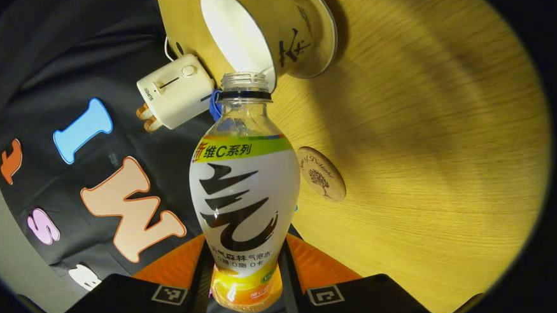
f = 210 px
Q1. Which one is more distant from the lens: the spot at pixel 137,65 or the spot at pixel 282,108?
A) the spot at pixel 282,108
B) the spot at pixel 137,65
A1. B

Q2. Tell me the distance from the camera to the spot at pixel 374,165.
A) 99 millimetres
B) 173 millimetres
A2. B

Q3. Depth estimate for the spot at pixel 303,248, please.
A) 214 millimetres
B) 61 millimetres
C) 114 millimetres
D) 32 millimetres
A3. C

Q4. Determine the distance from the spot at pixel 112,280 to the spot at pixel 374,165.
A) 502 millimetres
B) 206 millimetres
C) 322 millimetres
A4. B

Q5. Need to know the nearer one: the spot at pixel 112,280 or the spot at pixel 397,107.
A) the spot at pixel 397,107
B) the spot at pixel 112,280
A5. B

